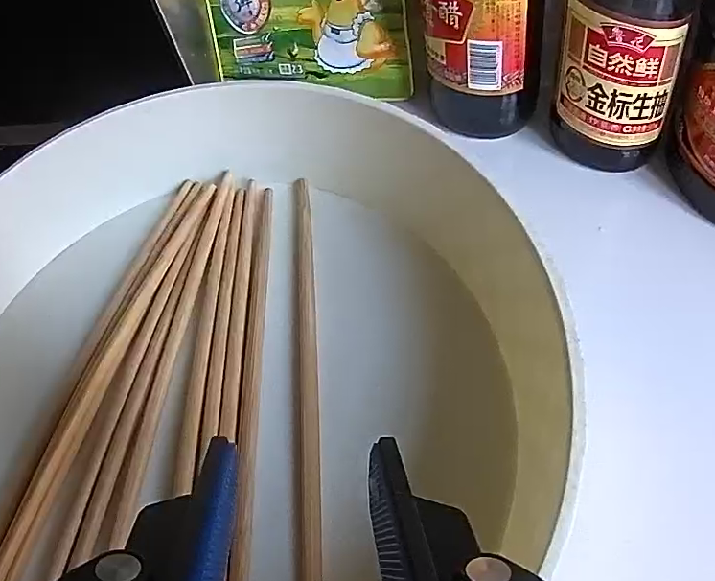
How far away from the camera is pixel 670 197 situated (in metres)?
0.289

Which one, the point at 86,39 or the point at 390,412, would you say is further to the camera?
the point at 86,39

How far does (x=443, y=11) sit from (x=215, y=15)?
15.5 cm

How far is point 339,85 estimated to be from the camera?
34.5cm

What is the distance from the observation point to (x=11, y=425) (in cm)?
23.4

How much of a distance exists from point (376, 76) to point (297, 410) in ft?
0.698

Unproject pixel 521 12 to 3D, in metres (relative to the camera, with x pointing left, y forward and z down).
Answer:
(-0.080, 0.253, -0.132)

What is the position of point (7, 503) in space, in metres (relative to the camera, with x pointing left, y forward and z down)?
(0.151, 0.212, 0.092)

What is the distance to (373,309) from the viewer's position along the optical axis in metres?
0.244

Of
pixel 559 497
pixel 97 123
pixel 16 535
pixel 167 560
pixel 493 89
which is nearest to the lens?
pixel 167 560

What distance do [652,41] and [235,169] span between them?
210 mm

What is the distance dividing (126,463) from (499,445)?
0.146 m

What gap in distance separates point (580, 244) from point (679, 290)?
2.19 inches

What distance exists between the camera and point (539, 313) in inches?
7.26

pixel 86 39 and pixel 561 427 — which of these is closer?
pixel 561 427

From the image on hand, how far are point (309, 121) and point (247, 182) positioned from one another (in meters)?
0.052

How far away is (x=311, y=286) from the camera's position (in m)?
0.251

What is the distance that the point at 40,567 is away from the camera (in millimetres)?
195

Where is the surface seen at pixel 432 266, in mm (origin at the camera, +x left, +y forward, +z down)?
(-32, 251, -11)

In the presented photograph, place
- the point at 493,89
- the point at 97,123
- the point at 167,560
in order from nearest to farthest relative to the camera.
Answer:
the point at 167,560 → the point at 97,123 → the point at 493,89

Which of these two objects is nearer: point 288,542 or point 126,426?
point 288,542

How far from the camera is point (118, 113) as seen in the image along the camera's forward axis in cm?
25.4

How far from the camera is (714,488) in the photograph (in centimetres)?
20.6
